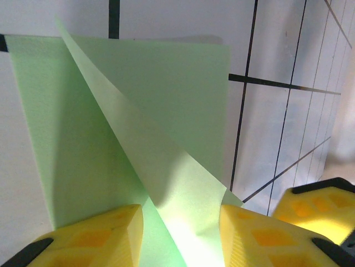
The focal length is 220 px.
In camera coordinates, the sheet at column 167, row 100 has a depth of 10 cm.
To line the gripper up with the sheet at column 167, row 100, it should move 1 cm left and 4 cm up.
